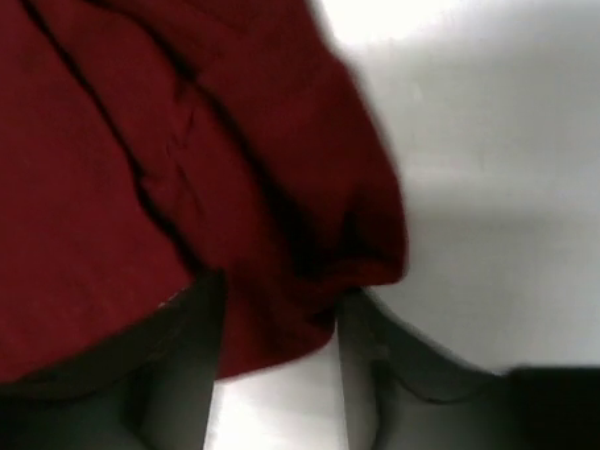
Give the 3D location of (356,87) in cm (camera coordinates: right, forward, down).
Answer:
(1.4, 12.4, -3.3)

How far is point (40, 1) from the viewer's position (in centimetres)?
13.8

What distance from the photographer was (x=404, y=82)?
0.397 feet

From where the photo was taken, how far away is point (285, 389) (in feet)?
0.582

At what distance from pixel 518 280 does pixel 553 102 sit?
46 millimetres

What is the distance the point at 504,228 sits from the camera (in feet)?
0.418

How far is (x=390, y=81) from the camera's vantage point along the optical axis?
122 mm

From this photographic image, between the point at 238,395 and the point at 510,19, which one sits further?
the point at 238,395

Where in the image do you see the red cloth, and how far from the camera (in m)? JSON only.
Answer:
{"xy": [38, 143], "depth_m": 0.159}

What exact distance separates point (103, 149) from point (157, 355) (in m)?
0.085

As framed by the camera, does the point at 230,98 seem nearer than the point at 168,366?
No

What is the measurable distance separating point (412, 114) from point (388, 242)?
3.4cm

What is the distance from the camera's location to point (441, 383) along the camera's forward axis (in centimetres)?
7.2

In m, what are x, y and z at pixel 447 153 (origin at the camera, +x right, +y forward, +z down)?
(0.036, 0.124, -0.017)

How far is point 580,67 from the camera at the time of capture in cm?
10.7

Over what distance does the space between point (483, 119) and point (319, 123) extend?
39mm

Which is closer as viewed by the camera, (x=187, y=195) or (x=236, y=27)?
(x=236, y=27)

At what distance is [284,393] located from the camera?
0.584 ft
